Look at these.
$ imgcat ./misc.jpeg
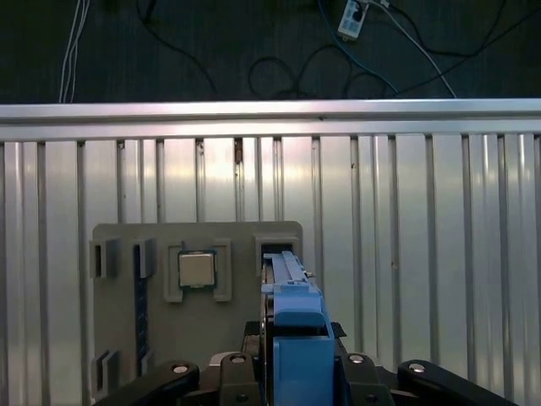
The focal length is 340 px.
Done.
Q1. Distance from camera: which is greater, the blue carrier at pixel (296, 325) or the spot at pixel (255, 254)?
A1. The spot at pixel (255, 254)

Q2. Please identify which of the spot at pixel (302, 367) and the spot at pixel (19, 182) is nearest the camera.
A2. The spot at pixel (302, 367)

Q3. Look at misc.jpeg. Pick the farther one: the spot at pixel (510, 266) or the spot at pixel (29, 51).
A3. The spot at pixel (29, 51)

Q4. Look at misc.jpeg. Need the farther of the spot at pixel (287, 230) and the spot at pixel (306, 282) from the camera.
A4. The spot at pixel (287, 230)

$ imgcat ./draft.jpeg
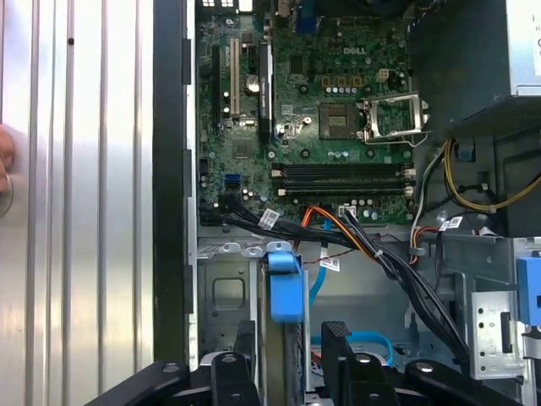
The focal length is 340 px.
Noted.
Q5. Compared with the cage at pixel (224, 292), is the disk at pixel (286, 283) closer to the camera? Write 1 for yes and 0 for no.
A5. 1

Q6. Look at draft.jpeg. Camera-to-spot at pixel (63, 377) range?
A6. About 0.371 metres

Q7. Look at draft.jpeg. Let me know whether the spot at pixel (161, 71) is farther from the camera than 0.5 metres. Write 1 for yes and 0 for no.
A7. 0

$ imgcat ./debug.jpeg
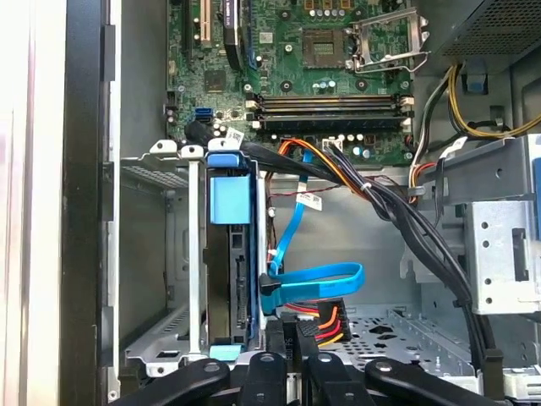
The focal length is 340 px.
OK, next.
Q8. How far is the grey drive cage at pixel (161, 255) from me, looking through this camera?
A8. About 0.321 metres

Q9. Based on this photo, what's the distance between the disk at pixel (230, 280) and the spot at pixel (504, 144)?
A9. About 0.180 metres

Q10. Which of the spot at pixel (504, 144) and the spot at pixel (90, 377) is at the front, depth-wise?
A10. The spot at pixel (90, 377)

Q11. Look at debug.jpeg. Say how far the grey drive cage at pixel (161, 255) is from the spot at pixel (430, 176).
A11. About 0.256 metres

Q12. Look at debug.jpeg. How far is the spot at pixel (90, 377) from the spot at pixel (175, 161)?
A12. About 0.126 metres

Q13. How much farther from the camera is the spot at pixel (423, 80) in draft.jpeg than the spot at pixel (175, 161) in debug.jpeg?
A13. 0.162 metres

